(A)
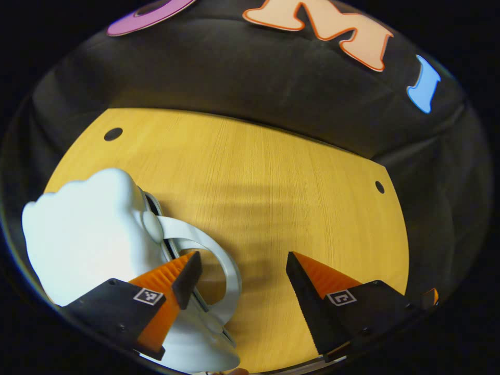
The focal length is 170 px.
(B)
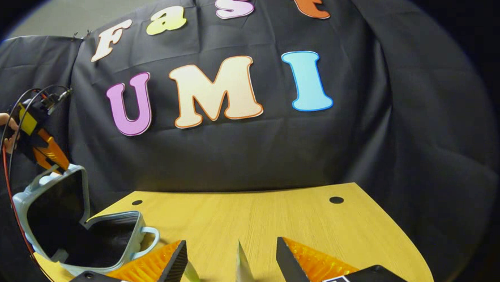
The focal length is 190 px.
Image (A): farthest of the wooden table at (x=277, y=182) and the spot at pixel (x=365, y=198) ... spot at pixel (x=365, y=198)
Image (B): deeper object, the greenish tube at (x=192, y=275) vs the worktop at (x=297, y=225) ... worktop
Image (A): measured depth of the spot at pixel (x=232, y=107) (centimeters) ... 37.8
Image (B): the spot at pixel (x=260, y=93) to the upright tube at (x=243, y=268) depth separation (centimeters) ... 51.5
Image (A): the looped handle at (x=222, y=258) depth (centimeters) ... 18.1
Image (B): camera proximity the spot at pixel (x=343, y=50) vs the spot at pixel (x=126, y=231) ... spot at pixel (x=126, y=231)
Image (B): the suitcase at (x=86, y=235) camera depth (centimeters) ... 32.3
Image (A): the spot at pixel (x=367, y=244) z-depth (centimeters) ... 32.5
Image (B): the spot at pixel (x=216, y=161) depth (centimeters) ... 76.8
